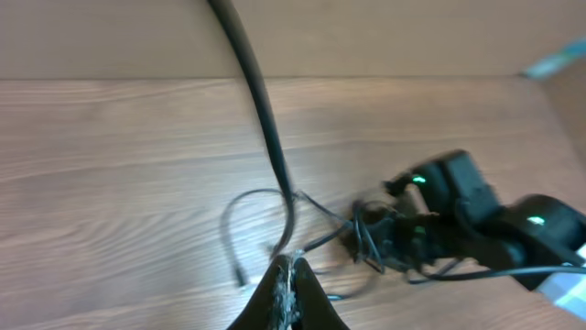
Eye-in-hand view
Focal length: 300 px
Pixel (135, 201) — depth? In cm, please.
That's 47 centimetres.
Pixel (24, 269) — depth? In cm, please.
That's 40 centimetres.
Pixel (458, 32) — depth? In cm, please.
That's 60 centimetres.
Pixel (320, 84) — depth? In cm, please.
That's 65 centimetres.
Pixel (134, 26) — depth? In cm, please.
That's 44 centimetres.
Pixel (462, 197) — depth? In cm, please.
That's 32 centimetres.
